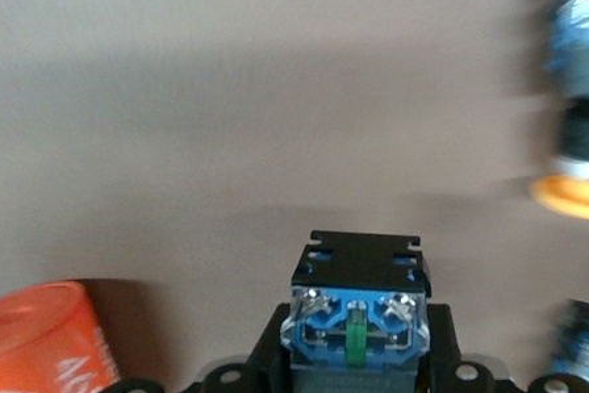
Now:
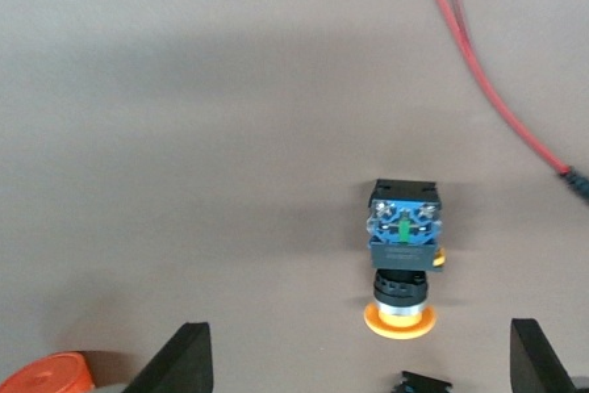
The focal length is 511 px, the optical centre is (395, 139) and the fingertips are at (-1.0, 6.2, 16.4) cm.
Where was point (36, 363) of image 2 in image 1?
[10, 297]
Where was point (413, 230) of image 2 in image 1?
out of view
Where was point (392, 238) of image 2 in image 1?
out of view
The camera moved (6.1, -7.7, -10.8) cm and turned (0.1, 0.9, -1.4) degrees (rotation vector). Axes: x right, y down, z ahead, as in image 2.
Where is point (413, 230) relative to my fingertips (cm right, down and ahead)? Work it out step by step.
Match in image 1: out of view, so can't triangulate
Estimated depth ≈ 25.3 cm
Right of the camera = (x - centre x) × depth / focal length = (413 - 395) × 25.3 / 511 = 0.9 cm
Down from the camera = (y - centre y) × depth / focal length = (230 - 139) × 25.3 / 511 = 4.5 cm
From the fingertips = (right, down, depth) - fingertips = (0.9, 4.5, 25.3) - (-1.0, 6.2, 16.4) = (1.9, -1.7, 8.9) cm
Between the fingers? no
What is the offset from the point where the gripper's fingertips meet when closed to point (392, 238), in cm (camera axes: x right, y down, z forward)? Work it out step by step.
Match in image 1: out of view, so can't triangulate
Estimated depth ≈ 25.4 cm
Right of the camera = (x - centre x) × depth / focal length = (392 - 395) × 25.4 / 511 = -0.1 cm
Down from the camera = (y - centre y) × depth / focal length = (238 - 139) × 25.4 / 511 = 4.9 cm
From the fingertips = (right, down, depth) - fingertips = (-0.1, 4.9, 25.4) - (-1.0, 6.2, 16.4) = (0.9, -1.3, 9.0) cm
Between the fingers? no
